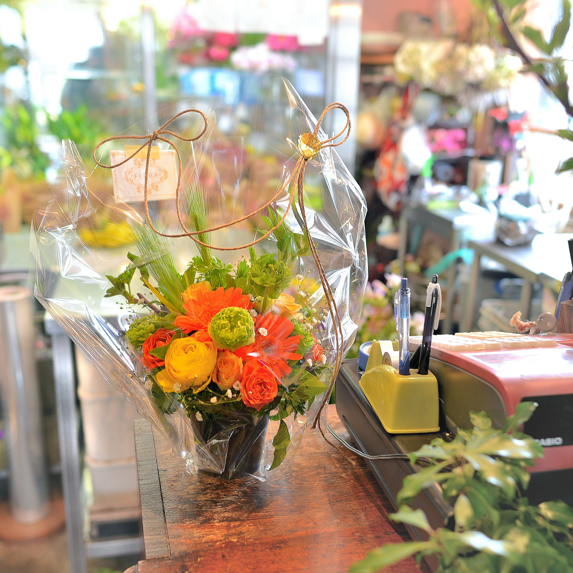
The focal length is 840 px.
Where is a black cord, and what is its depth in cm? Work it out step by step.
Position in the image: (372, 456)
Edges: (327, 429), (430, 462)
Span in the image = √((430 - 327)² + (462 - 429)²) = 108 px
Actual span ≈ 11.5 cm
Depth = focal length · actual span / span in the image = 840 · 11.5 / 108 = 89.4 cm
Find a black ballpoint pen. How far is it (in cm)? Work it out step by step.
Position in the image: (430, 322)
Edges: (422, 374), (436, 274)
Span in the image = √((436 - 422)² + (374 - 274)²) = 101 px
Actual span ≈ 10.9 cm
Depth = focal length · actual span / span in the image = 840 · 10.9 / 101 = 90.7 cm
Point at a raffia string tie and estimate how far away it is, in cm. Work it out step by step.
Position in the image: (297, 177)
Edges: (182, 111), (337, 447)
Span in the image = √((337 - 182)² + (447 - 111)²) = 370 px
Actual span ≈ 39.8 cm
Depth = focal length · actual span / span in the image = 840 · 39.8 / 370 = 90.4 cm
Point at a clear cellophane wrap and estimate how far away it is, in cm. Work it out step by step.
Position in the image: (228, 195)
Edges: (151, 422), (277, 78)
Span in the image = √((277 - 151)² + (422 - 78)²) = 366 px
Actual span ≈ 41.1 cm
Depth = focal length · actual span / span in the image = 840 · 41.1 / 366 = 94.3 cm
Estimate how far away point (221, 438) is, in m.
0.897
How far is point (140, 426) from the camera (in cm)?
107.0
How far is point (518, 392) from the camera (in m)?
0.797
